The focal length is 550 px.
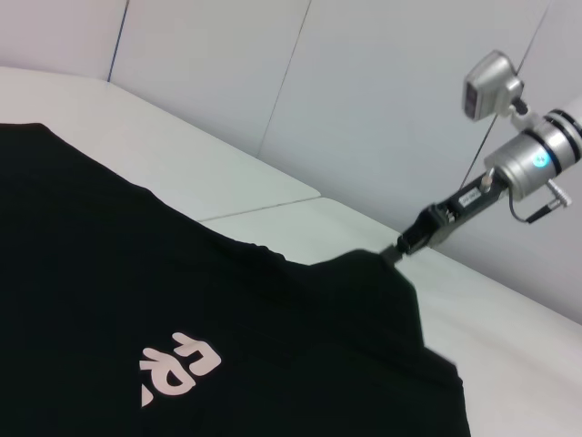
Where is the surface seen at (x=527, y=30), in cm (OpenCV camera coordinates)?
(35.6, -28.1, 82.1)

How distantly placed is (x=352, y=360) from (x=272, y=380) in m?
0.10

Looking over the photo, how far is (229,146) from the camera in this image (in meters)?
1.07

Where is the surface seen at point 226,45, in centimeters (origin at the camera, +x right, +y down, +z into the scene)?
(-10.9, -33.2, 105.0)

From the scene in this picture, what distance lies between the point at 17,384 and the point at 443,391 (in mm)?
350

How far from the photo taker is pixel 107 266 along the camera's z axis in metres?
0.50

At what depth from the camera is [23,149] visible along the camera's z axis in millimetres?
671

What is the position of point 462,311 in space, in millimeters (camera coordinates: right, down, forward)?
(226, 114, 710)

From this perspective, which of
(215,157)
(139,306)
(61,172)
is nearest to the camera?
(139,306)

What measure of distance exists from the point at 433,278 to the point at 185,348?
0.47m

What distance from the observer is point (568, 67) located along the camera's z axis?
0.81 m

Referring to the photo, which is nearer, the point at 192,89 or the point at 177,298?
the point at 177,298

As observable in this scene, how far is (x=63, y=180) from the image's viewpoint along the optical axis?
24.85 inches

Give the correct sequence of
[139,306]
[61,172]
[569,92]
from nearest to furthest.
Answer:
[139,306], [61,172], [569,92]

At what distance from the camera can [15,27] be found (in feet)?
3.29

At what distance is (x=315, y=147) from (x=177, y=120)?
0.29 meters

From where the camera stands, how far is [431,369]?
0.53 meters

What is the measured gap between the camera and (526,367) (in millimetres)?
621

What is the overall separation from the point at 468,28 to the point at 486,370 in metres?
0.53

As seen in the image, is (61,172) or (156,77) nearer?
(61,172)

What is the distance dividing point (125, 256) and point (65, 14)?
28.59 inches

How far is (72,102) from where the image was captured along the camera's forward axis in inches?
37.48

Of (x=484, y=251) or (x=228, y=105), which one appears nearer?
(x=484, y=251)
